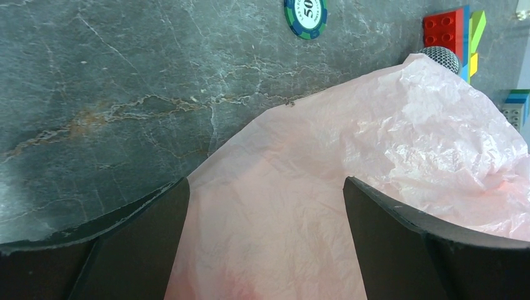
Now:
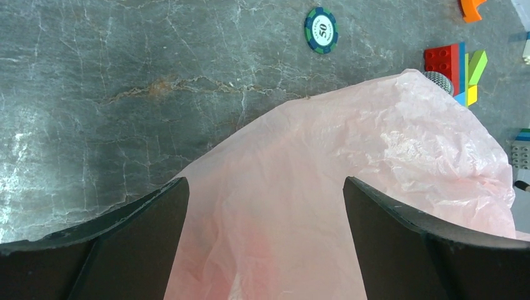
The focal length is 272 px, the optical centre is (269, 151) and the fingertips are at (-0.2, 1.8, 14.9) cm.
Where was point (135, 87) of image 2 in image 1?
[46, 129]
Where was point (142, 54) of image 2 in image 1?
[48, 77]
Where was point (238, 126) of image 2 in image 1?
[210, 152]
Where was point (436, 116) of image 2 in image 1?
[449, 111]
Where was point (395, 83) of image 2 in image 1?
[400, 77]
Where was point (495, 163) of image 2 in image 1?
[515, 157]
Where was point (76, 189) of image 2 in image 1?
out of view
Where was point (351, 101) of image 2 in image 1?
[346, 108]
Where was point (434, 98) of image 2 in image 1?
[446, 87]
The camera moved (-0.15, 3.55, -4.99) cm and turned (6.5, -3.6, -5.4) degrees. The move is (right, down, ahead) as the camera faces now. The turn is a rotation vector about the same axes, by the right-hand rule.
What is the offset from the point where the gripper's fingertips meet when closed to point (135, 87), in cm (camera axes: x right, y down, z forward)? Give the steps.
Match in image 1: (46, 129)
Lens distortion: small
Corrected for the turn = (46, 129) rotated by (-6.5, 3.6, 5.4) degrees = (76, 141)
Disparity in x = 76 − 135 = -59 px
Pixels from centre = 76 − 269 = -193 px
Depth = (focal length × move right − pixels from centre × move ahead) / disparity = (272 × (-0.15) − (-193) × (-4.99)) / (-59) = (-40.8 − 963.07) / (-59) = -1003.87 / (-59) = 17.0 cm
Right of the camera = (x − centre x) × depth / focal length = (135 − 269) × 17.0 / 272 = -8.4 cm
Down from the camera = (y − centre y) × depth / focal length = (87 − 151) × 17.0 / 272 = -4.0 cm
From the fingertips = (right, down, depth) − fingertips = (-8.4, -4.0, 17.0) − (-0.2, 1.8, 14.9) = (-8.2, -5.8, 2.1) cm
Would the fingertips close on that exact spot? no
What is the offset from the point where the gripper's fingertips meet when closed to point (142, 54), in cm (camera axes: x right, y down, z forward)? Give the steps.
Match in image 1: (48, 77)
Lens distortion: small
Corrected for the turn = (48, 77) rotated by (-6.5, 3.6, 5.4) degrees = (86, 94)
Disparity in x = 86 − 142 = -56 px
Pixels from centre = 86 − 269 = -183 px
Depth = (focal length × move right − pixels from centre × move ahead) / disparity = (272 × (-0.15) − (-183) × (-4.99)) / (-56) = (-40.8 − 913.17) / (-56) = -953.97 / (-56) = 17.0 cm
Right of the camera = (x − centre x) × depth / focal length = (142 − 269) × 17.0 / 272 = -7.9 cm
Down from the camera = (y − centre y) × depth / focal length = (54 − 151) × 17.0 / 272 = -6.1 cm
From the fingertips = (right, down, depth) − fingertips = (-7.9, -6.1, 17.0) − (-0.2, 1.8, 14.9) = (-7.7, -7.9, 2.1) cm
Would the fingertips close on that exact spot? no
